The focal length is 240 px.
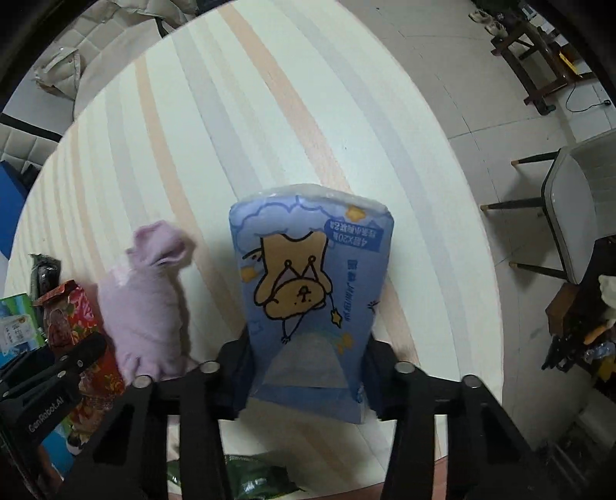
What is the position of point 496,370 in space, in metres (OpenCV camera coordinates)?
(0.156, 0.089, 0.131)

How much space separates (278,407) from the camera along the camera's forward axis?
0.456ft

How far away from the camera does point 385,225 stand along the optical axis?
7.3cm

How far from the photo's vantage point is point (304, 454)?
0.147 meters

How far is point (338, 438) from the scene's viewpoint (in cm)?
14.2

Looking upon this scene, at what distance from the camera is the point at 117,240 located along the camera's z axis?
12.7 centimetres

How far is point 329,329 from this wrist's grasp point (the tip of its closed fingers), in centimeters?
4.4

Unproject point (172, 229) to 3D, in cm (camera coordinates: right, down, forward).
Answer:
(-6.7, -1.6, 10.6)

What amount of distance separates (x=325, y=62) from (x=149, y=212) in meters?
0.143

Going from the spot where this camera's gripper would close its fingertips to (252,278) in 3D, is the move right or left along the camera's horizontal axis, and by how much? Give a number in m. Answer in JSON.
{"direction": "left", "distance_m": 0.020}

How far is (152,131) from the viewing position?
11.5 cm

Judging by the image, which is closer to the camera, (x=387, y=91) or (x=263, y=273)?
(x=263, y=273)

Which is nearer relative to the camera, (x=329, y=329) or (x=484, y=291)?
(x=329, y=329)

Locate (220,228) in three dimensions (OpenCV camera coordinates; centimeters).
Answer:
(-4.6, -1.9, 12.3)

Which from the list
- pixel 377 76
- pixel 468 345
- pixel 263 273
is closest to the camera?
pixel 263 273

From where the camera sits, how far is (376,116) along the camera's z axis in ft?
0.361

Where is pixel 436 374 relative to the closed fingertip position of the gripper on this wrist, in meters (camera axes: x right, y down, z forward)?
(0.087, 0.040, 0.001)

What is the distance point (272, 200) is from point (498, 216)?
112.6 centimetres

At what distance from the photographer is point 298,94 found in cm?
11.0

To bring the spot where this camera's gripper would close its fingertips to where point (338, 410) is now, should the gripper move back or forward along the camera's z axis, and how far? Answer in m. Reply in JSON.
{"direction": "back", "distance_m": 0.026}

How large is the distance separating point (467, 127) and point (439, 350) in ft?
3.476

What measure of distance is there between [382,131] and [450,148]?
4.4 cm

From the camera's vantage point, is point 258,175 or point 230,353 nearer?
point 230,353

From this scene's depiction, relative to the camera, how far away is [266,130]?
114 millimetres

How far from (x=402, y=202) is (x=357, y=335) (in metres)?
0.074

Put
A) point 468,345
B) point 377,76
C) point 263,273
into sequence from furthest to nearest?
point 468,345, point 377,76, point 263,273

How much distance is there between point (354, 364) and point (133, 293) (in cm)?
11.3
